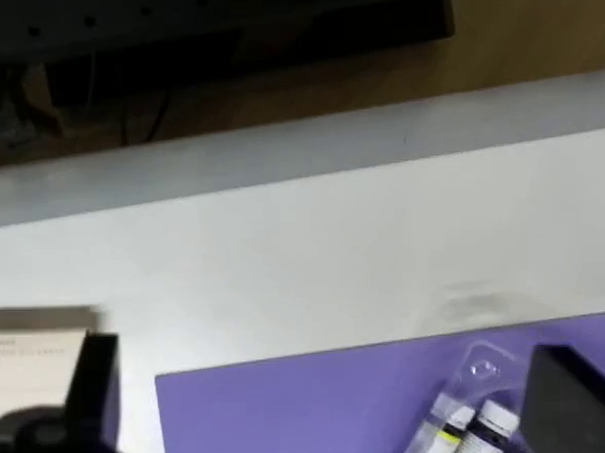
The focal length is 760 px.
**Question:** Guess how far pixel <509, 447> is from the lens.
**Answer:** 48.0 centimeters, roughly.

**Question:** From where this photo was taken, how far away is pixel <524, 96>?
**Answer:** It's 48.9 centimeters away.

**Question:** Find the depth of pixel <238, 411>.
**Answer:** It's 46.2 centimeters away.

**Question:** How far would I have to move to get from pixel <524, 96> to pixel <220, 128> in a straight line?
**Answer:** Best guess: 78.5 centimeters.

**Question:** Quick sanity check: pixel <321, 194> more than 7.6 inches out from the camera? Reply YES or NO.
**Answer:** YES

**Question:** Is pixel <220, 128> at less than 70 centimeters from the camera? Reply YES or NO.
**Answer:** NO

